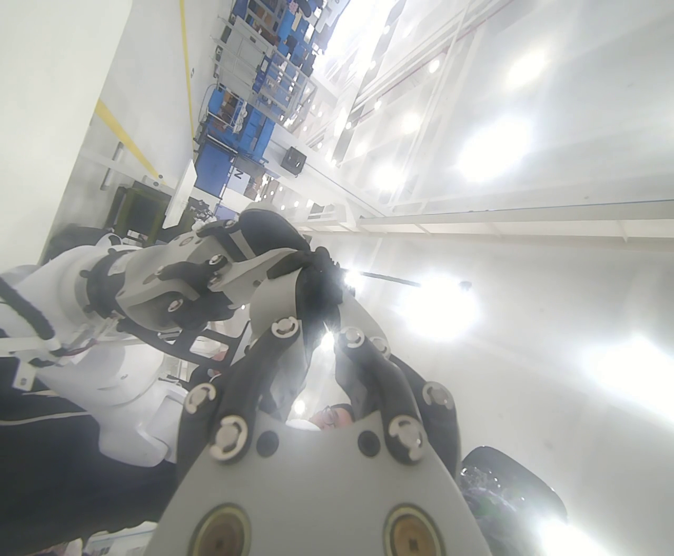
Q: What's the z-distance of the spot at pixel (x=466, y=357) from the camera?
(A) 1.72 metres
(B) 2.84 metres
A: (B) 2.84 metres
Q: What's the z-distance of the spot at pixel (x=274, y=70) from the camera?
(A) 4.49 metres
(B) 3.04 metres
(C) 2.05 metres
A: (A) 4.49 metres
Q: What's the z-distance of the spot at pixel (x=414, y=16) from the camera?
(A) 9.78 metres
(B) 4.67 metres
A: (B) 4.67 metres
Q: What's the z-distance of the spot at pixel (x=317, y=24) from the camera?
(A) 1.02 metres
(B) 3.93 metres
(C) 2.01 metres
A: (B) 3.93 metres
